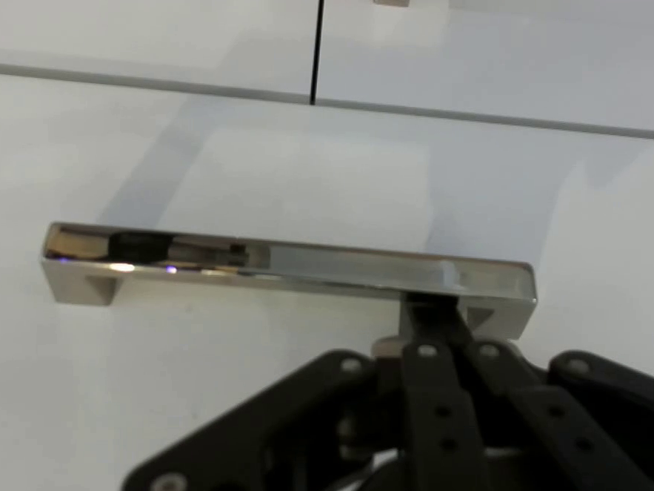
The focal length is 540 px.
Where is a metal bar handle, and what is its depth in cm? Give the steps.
Position in the image: (307, 265)
Endpoints: (41, 261), (536, 300)
Apparent size = sqrt((536 - 41)^2 + (300 - 261)^2) = 497 px
Actual size: about 14.1 cm
Distance = focal length * actual size / apparent size = 540 * 14.1 / 497 = 15.3 cm
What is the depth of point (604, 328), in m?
0.19
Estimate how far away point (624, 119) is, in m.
0.23
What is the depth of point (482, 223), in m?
0.20
